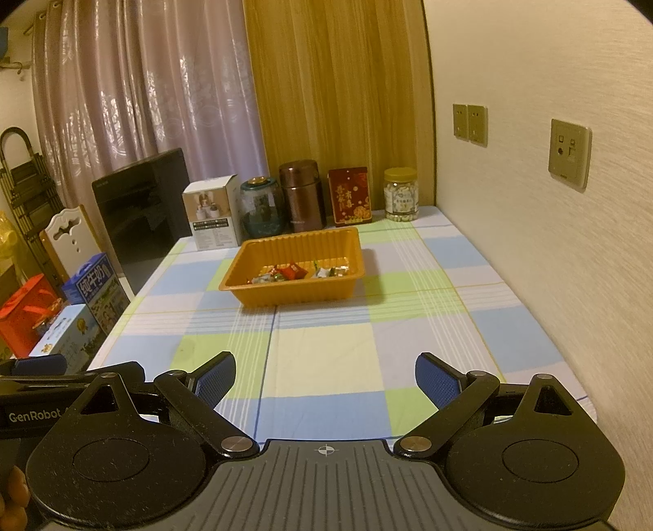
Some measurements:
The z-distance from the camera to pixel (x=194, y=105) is 140.4 cm.
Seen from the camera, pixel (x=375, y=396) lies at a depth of 38.7 cm.
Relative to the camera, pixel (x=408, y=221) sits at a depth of 83.8 cm.
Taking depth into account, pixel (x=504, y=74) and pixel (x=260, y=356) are 66.0 cm apart.
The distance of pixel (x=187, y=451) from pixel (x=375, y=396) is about 36.8 cm.
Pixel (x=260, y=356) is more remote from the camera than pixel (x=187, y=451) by 42.8 cm.
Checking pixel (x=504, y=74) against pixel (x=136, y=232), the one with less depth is pixel (x=504, y=74).
